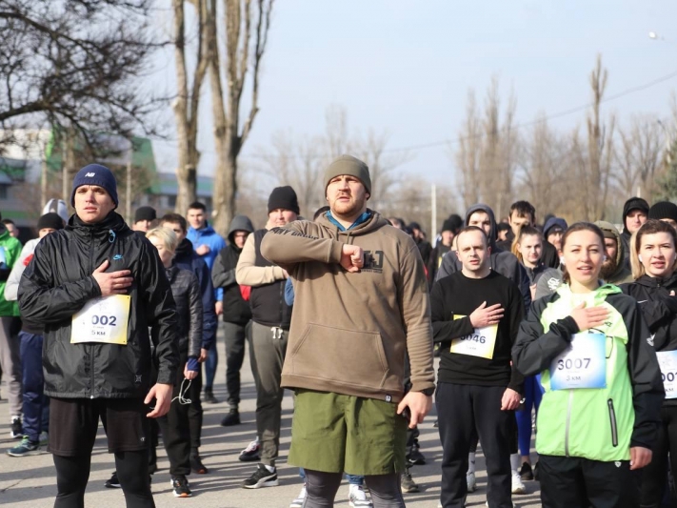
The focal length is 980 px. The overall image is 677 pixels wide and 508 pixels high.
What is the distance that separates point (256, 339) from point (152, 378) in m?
2.95

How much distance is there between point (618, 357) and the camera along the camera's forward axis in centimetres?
465

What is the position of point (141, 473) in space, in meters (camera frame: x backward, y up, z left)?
(-5.00, -1.12, 1.00)

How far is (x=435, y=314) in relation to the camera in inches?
268

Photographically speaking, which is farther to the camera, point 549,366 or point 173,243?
point 173,243

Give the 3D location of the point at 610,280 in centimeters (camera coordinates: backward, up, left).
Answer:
(-626, -17, -175)

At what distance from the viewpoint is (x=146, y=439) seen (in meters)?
5.00

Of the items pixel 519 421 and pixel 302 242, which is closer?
pixel 302 242

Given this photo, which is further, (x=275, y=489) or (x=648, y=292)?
(x=275, y=489)

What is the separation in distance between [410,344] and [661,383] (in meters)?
1.21

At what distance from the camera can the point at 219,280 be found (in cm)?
1100

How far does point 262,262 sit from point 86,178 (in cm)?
343

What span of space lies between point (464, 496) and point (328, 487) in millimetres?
2122

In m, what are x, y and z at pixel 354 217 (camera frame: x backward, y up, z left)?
(-4.81, 0.18, -0.08)

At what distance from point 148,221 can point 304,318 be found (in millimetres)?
5204

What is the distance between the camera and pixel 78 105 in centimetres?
1876

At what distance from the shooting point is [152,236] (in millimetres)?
7457

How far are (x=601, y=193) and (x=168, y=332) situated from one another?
46.2 m

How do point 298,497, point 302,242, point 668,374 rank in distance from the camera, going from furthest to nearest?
point 298,497 → point 668,374 → point 302,242

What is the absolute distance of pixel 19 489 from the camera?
7.79m

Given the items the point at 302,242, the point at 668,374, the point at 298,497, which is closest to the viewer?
the point at 302,242

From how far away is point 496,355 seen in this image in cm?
661

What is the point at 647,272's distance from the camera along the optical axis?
600 cm
